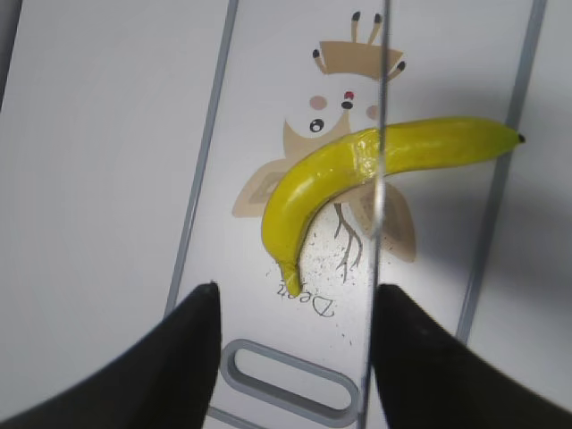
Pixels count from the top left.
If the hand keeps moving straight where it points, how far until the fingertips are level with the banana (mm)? 164
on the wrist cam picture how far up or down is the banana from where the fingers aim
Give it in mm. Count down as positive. -12
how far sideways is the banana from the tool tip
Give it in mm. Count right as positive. 90
